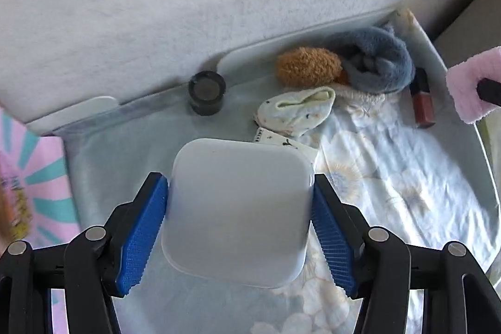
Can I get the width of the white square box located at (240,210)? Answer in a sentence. For the white square box located at (240,210), the width is 0.058 m.
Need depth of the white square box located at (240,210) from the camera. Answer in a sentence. Relative to the camera, the white square box located at (240,210) sits at a depth of 0.108 m.
